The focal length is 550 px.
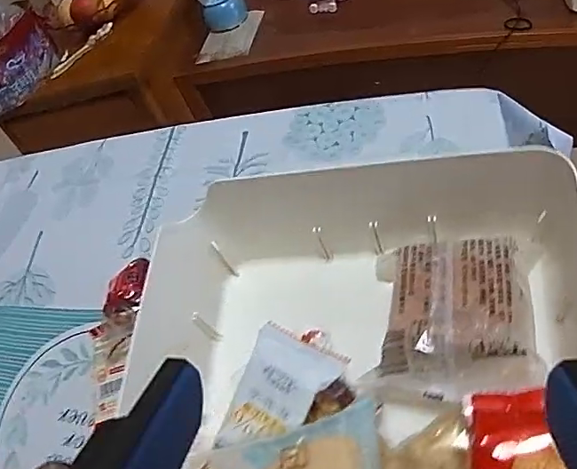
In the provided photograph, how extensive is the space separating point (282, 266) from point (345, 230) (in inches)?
2.29

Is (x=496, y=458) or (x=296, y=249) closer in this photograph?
(x=496, y=458)

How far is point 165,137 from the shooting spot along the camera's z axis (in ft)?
1.731

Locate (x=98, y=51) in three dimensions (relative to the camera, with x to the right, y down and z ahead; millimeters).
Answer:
(-427, -393, 1097)

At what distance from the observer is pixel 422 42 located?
965 millimetres

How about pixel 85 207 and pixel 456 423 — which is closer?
pixel 456 423

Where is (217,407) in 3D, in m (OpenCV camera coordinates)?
(-0.048, 0.111, 0.340)

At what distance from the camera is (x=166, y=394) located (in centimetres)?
9.9

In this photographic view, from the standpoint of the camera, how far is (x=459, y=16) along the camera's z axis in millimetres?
980

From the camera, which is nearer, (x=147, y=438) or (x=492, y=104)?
(x=147, y=438)

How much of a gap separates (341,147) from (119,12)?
3.121 ft

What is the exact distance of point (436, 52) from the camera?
0.978 m

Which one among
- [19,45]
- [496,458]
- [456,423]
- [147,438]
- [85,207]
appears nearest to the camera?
[147,438]

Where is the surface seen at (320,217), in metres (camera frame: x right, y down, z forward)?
(0.020, -0.011, 0.346)

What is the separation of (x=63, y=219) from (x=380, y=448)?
399 mm

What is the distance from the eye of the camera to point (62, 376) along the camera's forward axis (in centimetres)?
40.2

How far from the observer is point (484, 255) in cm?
29.7

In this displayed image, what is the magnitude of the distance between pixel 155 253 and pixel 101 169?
259mm

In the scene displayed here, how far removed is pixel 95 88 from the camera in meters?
1.032

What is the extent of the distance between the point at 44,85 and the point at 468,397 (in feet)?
3.718

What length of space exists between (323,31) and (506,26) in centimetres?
37.5

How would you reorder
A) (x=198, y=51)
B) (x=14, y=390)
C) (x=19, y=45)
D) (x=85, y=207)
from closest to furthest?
(x=14, y=390), (x=85, y=207), (x=19, y=45), (x=198, y=51)

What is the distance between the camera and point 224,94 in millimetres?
1173
